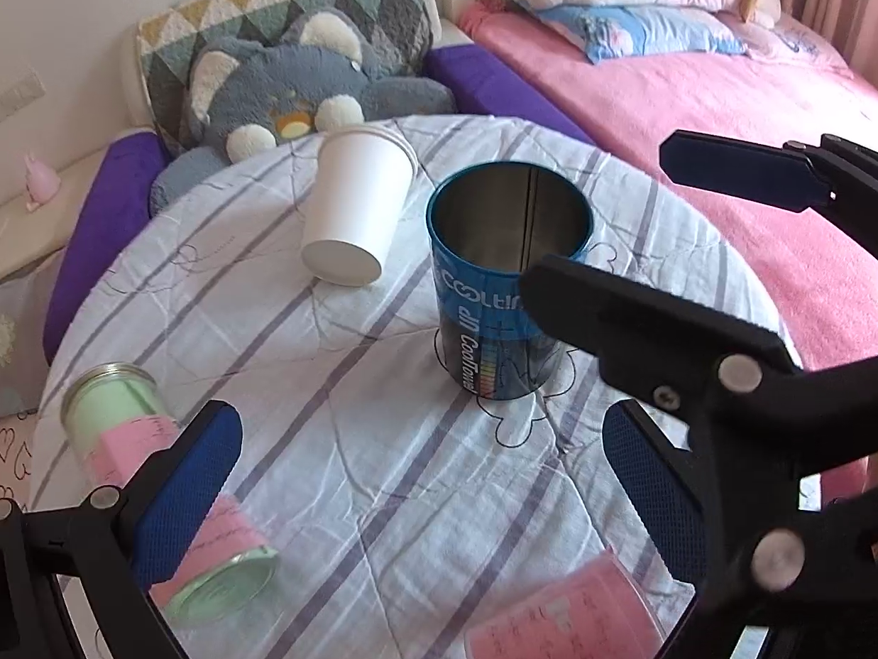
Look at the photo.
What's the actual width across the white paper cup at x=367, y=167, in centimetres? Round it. around 6 cm
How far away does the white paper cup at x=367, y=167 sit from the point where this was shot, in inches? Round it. around 11 in
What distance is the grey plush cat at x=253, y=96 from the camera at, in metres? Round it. around 0.74 m
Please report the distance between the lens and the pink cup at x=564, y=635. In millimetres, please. around 107 mm
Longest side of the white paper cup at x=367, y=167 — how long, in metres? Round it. around 0.11 m
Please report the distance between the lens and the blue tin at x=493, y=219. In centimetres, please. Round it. around 20 cm
